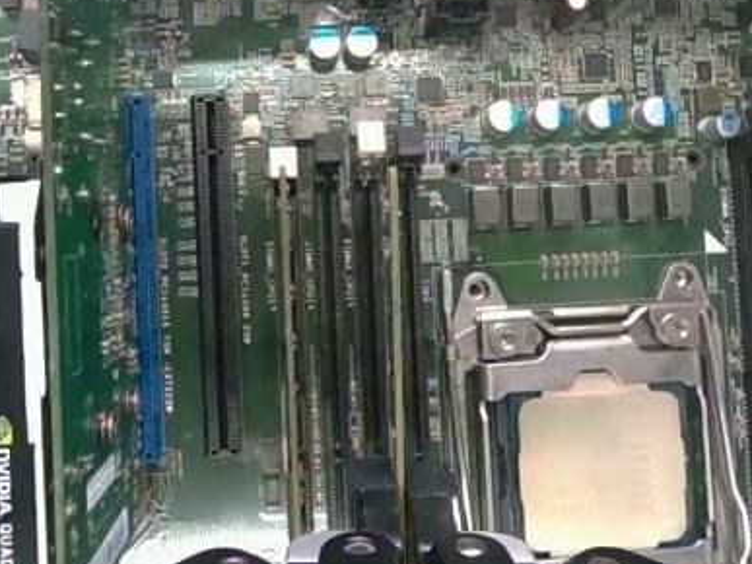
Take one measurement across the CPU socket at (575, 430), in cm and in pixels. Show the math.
Physical size: about 7.4 cm
Opposite edges: (451, 437), (731, 423)
Apparent size = sqrt((731 - 451)^2 + (437 - 423)^2) = 280 px
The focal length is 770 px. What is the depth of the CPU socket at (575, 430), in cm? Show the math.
Distance from the camera = focal length * physical size / apparent size = 770 * 7.4 / 280 = 20.4 cm
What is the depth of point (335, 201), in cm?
19.7
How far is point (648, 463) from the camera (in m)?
0.196
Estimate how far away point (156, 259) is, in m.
0.196
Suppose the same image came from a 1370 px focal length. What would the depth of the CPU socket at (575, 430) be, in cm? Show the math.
Distance from the camera = focal length * physical size / apparent size = 1370 * 7.4 / 280 = 36.2 cm
